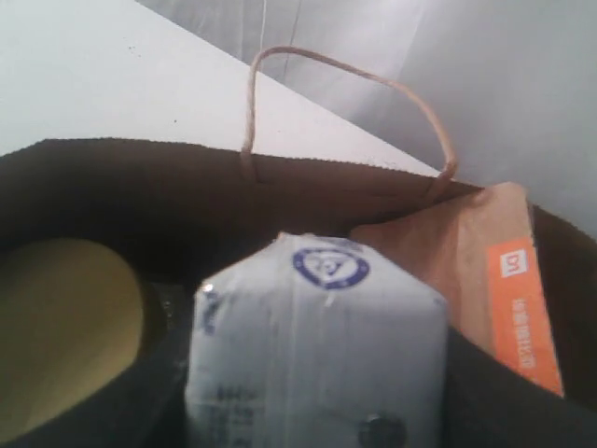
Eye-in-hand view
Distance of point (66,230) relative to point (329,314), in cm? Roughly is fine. 15 cm
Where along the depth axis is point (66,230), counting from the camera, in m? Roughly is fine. Roughly 0.19 m.
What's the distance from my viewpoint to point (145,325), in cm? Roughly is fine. I'd estimate 16 cm.
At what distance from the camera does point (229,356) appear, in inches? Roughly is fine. Close to 3 in.
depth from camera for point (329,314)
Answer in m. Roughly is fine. Looks like 0.08 m.
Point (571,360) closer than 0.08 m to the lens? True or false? false
